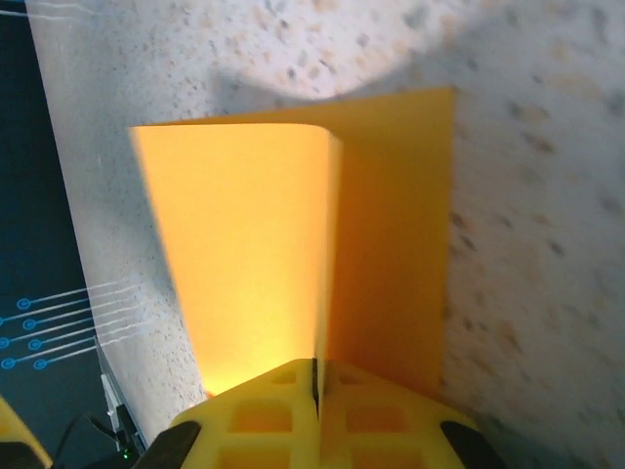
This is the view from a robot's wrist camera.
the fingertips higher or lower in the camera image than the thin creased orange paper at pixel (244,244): lower
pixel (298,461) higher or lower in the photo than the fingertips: lower
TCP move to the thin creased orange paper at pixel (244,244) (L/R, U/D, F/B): 2.1cm left; 2.2cm up; 2.9cm forward
